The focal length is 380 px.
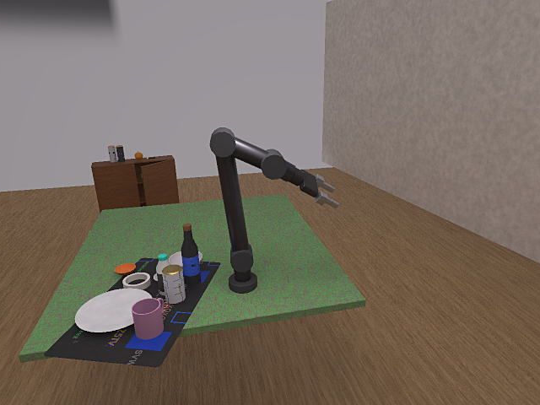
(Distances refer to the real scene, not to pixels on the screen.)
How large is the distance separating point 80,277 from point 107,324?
0.371 metres

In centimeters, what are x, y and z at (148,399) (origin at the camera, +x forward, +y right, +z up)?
(196.4, -62.8, -101.5)

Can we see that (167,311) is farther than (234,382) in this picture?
No

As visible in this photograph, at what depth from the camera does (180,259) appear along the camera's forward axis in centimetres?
156.4

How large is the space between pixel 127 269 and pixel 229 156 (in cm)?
68.1

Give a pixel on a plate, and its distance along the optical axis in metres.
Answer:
[109,310], 1.263 metres

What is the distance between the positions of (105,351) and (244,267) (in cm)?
48.3

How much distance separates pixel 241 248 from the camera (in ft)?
4.268

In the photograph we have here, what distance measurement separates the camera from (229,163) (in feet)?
3.927

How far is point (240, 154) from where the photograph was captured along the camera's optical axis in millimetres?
1177

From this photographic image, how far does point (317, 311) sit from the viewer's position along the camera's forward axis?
1259 millimetres

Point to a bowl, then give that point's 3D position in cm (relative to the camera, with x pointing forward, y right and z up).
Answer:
(125, 268), at (151.8, -57.5, -26.3)

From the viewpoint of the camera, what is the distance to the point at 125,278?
1.417 meters

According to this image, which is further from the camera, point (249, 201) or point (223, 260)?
point (249, 201)

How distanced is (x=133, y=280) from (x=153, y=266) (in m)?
0.115

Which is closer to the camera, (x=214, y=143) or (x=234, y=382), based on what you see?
(x=214, y=143)

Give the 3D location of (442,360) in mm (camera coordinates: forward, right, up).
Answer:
(2137, 997, -914)

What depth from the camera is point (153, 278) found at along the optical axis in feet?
4.664

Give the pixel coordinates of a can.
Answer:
[174, 283]

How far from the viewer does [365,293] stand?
9.164 ft
